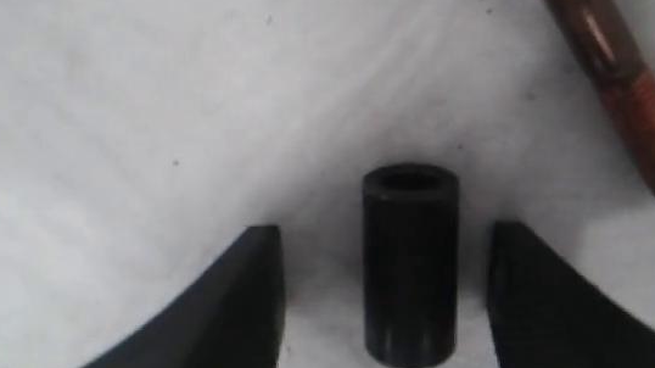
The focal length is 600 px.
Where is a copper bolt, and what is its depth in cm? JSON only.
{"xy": [572, 20], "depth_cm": 10.5}
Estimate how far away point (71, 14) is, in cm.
11.5
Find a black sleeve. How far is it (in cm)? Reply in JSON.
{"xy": [408, 283], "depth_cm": 10.6}
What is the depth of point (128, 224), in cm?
12.8
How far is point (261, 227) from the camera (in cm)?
11.4
